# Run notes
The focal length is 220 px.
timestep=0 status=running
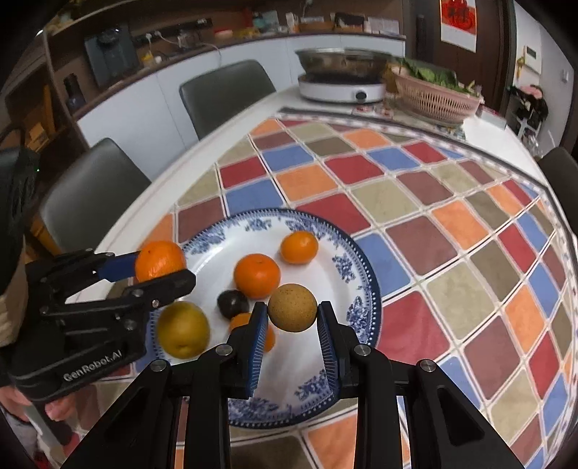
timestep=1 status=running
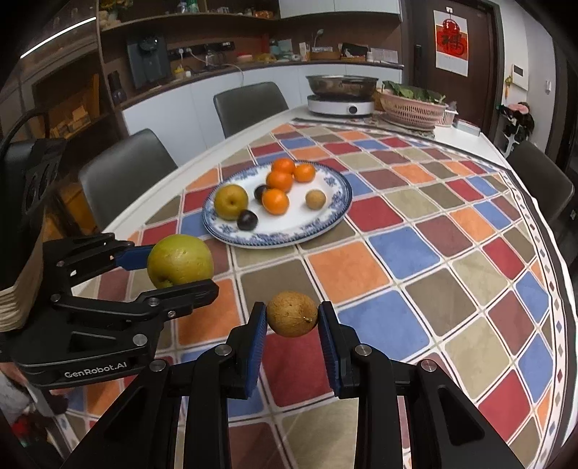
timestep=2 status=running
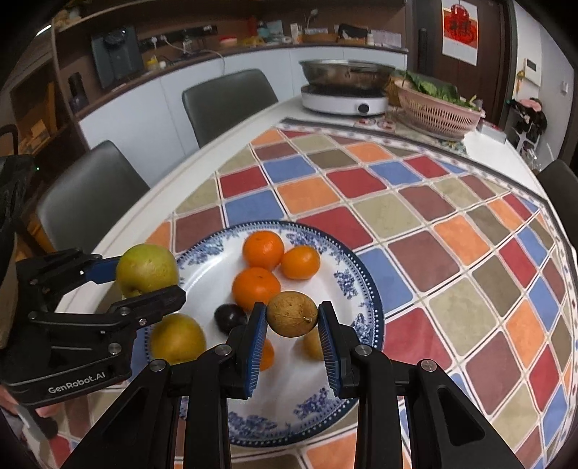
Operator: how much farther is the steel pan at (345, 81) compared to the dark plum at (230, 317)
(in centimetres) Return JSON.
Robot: {"estimate_cm": 24.1}
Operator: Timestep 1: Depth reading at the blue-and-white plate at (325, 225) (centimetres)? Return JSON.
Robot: {"estimate_cm": 25.3}
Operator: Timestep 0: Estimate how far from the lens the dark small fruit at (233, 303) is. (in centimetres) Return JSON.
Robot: {"estimate_cm": 17.4}
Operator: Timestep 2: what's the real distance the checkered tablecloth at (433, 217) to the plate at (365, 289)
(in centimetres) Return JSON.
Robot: {"estimate_cm": 15.6}
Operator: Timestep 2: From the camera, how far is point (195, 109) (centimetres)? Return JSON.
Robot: {"estimate_cm": 54.6}
